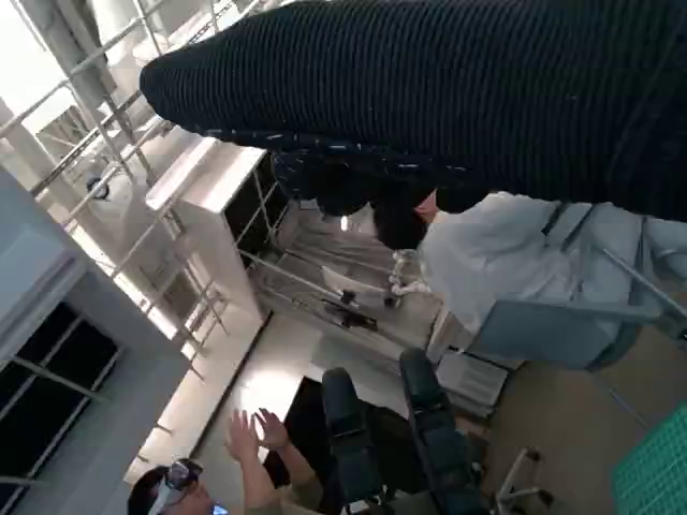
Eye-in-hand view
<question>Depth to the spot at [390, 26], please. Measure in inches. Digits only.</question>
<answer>2.9</answer>
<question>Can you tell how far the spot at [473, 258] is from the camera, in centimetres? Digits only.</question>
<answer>106.0</answer>
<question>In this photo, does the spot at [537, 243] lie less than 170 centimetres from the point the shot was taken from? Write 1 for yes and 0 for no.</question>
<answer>1</answer>
